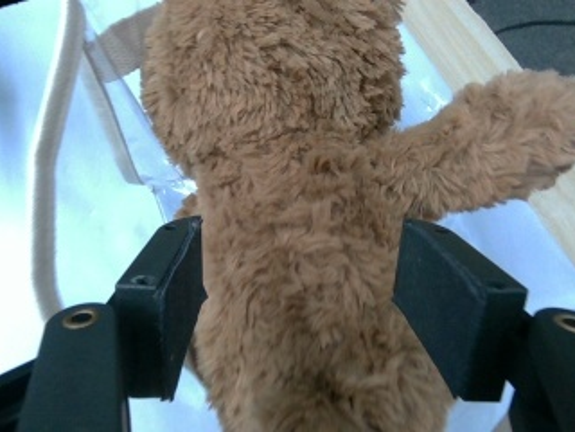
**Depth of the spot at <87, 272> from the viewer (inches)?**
12.5 inches.

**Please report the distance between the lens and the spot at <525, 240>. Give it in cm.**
31.8 centimetres.

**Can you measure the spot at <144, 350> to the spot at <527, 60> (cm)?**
148.5 centimetres.

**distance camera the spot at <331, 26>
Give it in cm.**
17.4 centimetres.

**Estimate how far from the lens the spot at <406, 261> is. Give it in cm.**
9.8 centimetres.

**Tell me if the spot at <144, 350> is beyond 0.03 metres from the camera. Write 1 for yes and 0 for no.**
1

